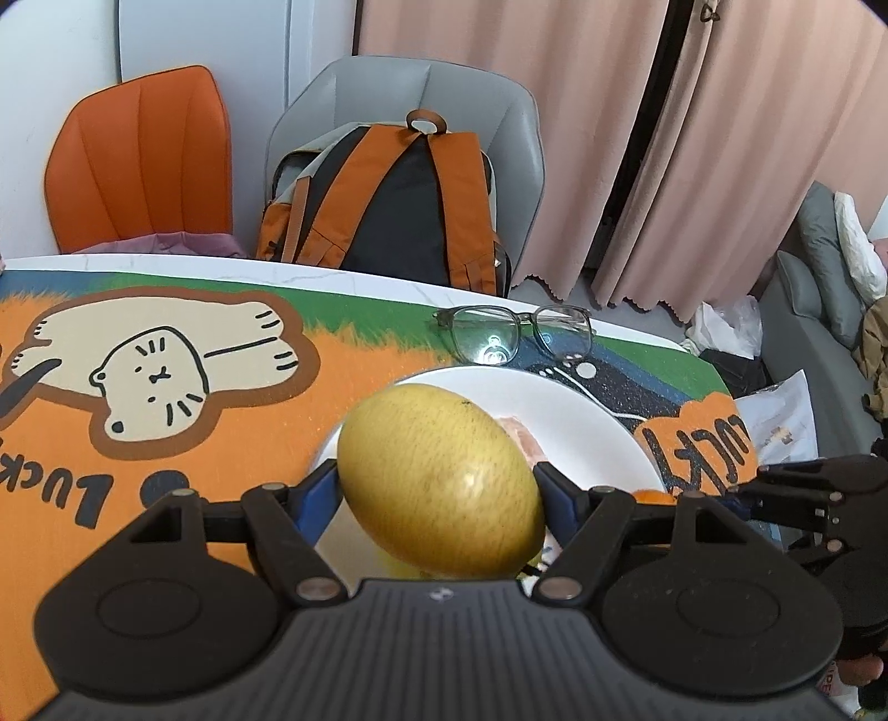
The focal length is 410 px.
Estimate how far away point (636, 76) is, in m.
0.949
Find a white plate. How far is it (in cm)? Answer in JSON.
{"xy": [584, 441], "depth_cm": 24.9}
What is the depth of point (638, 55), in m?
0.894
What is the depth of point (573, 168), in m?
1.239
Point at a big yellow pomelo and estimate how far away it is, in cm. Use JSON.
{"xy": [439, 486], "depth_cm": 10.9}
